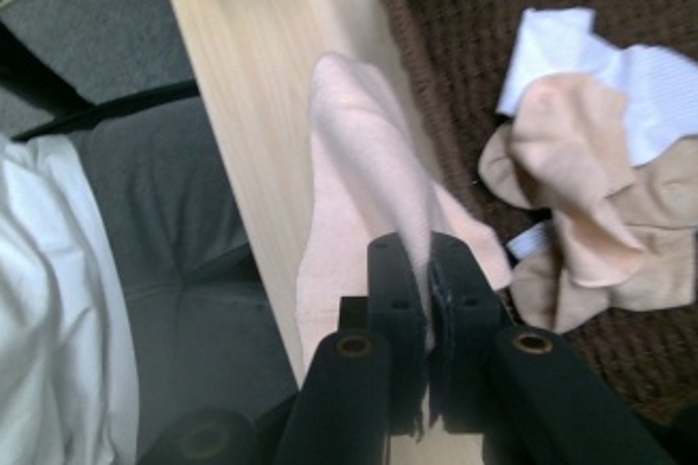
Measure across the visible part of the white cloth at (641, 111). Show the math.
Real size ≈ 7.4 cm
Edge pixels: (627, 148), (666, 49)
Size in the image = sqrt((666 - 627)^2 + (148 - 49)^2) = 106 px
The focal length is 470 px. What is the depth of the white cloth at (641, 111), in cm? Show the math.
Depth = focal length * real size / size in the image = 470 * 7.4 / 106 = 32.8 cm
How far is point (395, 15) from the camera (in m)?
0.250
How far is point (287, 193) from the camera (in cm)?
36.6
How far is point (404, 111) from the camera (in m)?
0.357
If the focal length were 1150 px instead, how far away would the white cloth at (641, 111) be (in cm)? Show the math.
Depth = focal length * real size / size in the image = 1150 * 7.4 / 106 = 80.3 cm
